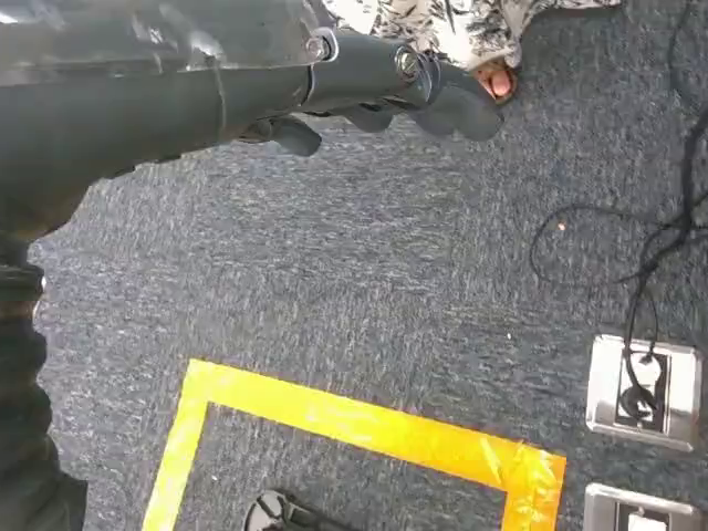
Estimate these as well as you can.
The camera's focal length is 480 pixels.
Tell me how much more distant the point at column 222, row 315 is than the point at column 700, row 159.
=> Around 0.254 metres deeper.
Straight-line distance, the point at column 228, row 381 to the point at column 700, row 159?
=> The distance is about 0.720 metres.
Based on this photo, what's the distance between the point at column 614, row 114 and the point at column 665, row 439?
=> About 0.404 metres apart.
Which sits in front relative to the camera, the point at column 328, row 402 or the point at column 665, row 439?
=> The point at column 665, row 439 is nearer the lens.
What's the range from the camera to the point at column 370, row 318?
=> Its depth is about 0.676 metres.
the point at column 614, row 114 further than 0.3 metres from cam
Yes or no?
=> yes
Say whether the point at column 228, row 381 is located less than 0.3 metres from the camera that shot this. Yes or no?
=> no
How long would a straight line from the point at column 222, row 315 to the point at column 370, row 318 be?
=> approx 0.263 metres
